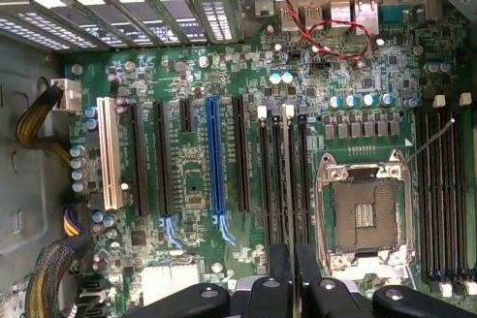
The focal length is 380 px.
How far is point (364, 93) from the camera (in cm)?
30.5
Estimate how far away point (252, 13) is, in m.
0.286
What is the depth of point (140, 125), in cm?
30.0
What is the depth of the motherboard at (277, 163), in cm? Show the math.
Actual size ≈ 31.8 cm
Opposite edges: (73, 171), (470, 156)
Size in the image = √((470 - 73)² + (171 - 156)²) = 397 px
Distance = focal length × actual size / size in the image = 380 × 31.8 / 397 = 30.4 cm
